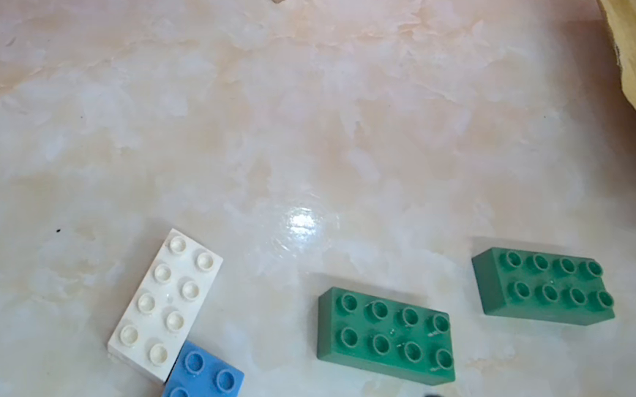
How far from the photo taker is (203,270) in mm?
249

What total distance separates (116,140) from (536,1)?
1.253 feet

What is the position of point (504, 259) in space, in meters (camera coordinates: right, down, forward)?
(0.097, 0.029, 0.318)

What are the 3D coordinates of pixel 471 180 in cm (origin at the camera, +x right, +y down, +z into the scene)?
(9.4, -1.3, 36.5)

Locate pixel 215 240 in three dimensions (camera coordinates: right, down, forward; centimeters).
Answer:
(-6.0, 2.3, 28.1)

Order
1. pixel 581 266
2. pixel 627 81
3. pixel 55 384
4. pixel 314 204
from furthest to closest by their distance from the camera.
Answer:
pixel 627 81
pixel 581 266
pixel 314 204
pixel 55 384

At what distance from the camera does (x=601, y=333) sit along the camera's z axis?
1.142 feet

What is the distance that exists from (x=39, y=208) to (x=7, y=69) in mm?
96

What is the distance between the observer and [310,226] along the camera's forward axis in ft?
1.007

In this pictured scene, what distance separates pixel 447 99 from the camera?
0.390 m

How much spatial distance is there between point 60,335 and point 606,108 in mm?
418

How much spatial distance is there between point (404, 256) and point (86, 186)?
0.631 feet

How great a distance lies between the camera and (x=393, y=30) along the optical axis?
404 mm

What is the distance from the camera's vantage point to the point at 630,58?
406 mm

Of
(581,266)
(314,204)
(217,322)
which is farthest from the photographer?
(581,266)

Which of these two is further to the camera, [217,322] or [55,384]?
[217,322]

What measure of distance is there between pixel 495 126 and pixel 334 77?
0.119 metres

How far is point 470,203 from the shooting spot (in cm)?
35.6

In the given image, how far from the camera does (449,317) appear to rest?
292mm

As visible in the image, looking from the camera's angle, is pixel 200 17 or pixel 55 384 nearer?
pixel 55 384

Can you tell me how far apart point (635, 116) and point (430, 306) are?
0.804ft

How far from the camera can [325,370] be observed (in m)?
0.277
